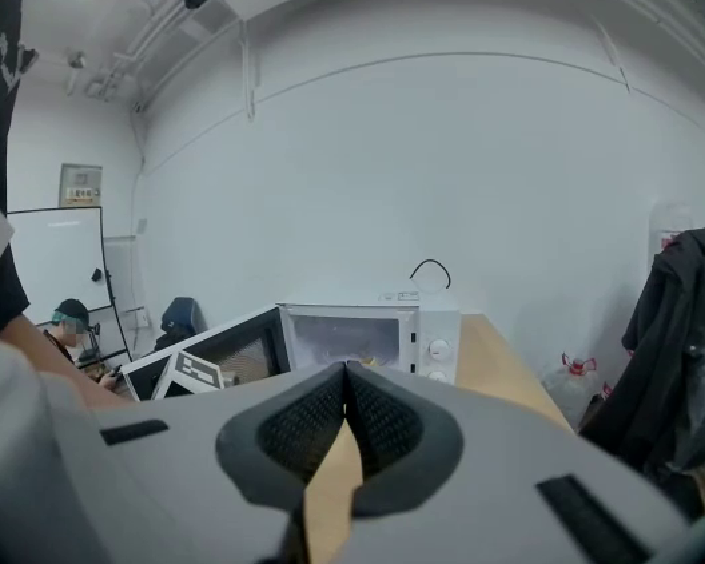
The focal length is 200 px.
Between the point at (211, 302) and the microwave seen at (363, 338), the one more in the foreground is the microwave seen at (363, 338).
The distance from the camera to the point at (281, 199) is 0.98 meters.
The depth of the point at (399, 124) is 0.76 meters.
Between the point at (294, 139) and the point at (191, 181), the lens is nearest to the point at (294, 139).
